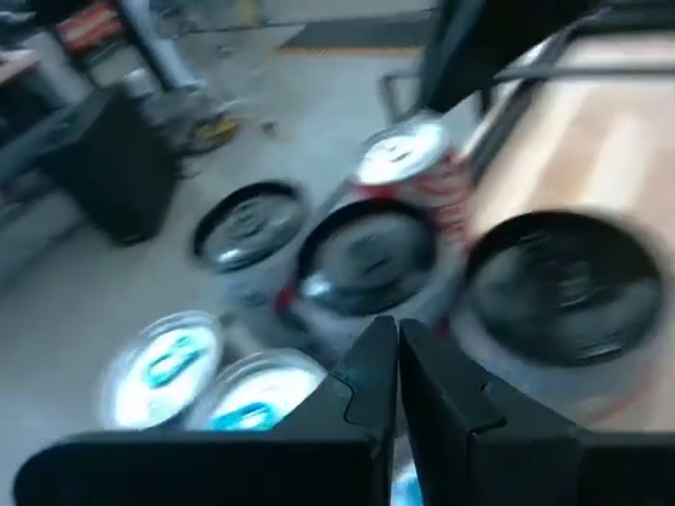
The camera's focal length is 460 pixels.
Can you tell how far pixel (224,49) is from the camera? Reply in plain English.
The camera is 3.93 metres from pixel (224,49).

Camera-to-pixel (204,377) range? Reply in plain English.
Looks like 0.17 metres.

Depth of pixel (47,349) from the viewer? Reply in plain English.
Close to 1.93 metres.

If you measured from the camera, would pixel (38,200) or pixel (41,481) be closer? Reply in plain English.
That would be pixel (41,481).

